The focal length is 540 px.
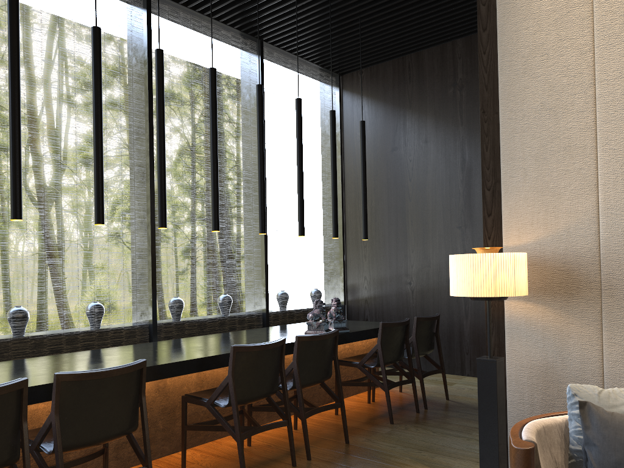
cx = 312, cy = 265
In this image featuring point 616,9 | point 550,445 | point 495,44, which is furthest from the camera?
point 495,44

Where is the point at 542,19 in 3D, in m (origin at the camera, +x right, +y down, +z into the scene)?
(1.20, -1.28, 2.81)

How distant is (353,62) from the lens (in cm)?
701

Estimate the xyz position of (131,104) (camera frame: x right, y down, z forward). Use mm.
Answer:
(-1674, -1496, 4999)

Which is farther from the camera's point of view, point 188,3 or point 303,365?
point 188,3

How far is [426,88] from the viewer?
6.57m

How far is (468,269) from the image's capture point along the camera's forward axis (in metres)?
2.60

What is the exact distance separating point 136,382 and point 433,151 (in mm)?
4879

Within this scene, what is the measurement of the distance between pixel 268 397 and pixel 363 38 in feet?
14.9

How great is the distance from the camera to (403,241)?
22.3ft

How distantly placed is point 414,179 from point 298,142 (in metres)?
2.24

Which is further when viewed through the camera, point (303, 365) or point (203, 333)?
point (203, 333)

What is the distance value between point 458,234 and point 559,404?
147 inches

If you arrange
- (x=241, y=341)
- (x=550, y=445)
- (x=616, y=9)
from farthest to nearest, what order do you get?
(x=241, y=341) → (x=616, y=9) → (x=550, y=445)

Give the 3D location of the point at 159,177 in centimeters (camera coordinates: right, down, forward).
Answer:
(-106, -62, 378)

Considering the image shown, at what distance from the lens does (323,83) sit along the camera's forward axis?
23.7 feet

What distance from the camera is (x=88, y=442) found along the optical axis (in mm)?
2556

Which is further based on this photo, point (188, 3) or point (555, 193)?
point (188, 3)

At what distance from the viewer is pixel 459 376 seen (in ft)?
20.5

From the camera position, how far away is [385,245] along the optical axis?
6958 millimetres

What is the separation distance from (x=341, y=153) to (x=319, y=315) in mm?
3338

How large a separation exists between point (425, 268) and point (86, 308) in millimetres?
3861

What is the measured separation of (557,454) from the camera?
2.31 metres
